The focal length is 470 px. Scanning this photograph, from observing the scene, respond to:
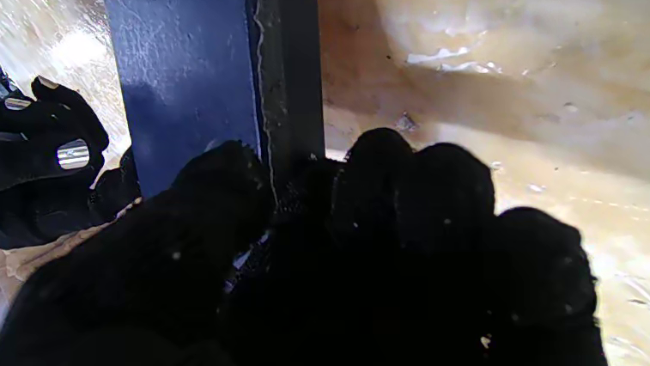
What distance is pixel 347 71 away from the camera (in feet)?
0.629

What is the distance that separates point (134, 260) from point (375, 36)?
0.128 metres

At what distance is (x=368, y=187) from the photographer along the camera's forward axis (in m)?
0.109

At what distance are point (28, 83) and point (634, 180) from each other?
78.1cm

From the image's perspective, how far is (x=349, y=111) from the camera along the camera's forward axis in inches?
8.16

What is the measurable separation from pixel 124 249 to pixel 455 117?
0.132m

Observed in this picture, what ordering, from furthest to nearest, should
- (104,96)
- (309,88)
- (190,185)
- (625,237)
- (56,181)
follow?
(104,96) > (56,181) > (625,237) > (309,88) > (190,185)

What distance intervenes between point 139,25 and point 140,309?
12.9 cm

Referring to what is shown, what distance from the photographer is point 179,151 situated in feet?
0.545

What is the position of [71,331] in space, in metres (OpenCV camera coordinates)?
(-0.034, 0.020, 0.060)

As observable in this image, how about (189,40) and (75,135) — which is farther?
(75,135)

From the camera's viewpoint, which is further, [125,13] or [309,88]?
[125,13]

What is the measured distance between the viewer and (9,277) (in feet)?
3.079

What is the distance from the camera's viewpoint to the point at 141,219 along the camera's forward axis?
0.075 meters

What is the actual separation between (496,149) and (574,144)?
26mm

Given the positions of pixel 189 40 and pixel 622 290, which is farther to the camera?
pixel 622 290

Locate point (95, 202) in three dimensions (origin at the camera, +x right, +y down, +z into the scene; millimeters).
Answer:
(-129, 11, 253)

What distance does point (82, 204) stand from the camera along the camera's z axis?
252 millimetres

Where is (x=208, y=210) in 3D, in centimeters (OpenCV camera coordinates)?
(-2.1, 0.5, 8.1)

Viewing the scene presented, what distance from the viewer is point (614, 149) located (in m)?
0.141

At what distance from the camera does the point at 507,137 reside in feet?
0.534

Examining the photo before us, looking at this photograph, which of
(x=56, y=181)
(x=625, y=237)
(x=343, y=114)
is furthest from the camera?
(x=56, y=181)

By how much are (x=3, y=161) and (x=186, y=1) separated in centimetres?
15.2
